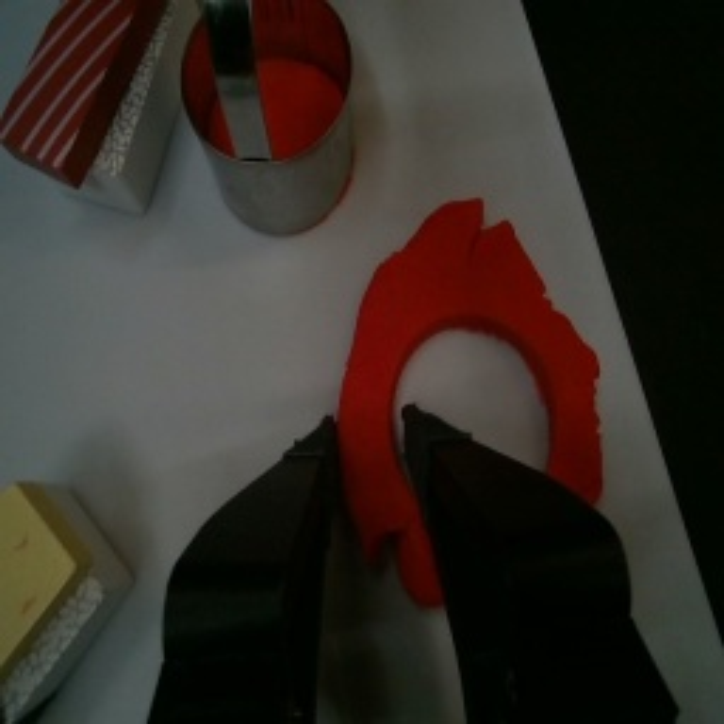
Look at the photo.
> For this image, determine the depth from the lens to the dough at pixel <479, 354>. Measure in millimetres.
162 millimetres
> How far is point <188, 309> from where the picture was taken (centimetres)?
16.4 centimetres
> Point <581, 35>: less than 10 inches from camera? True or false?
True
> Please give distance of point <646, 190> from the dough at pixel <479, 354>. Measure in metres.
0.088 metres
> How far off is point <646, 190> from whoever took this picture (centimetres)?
17.6 centimetres
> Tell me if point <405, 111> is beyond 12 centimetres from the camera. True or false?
True
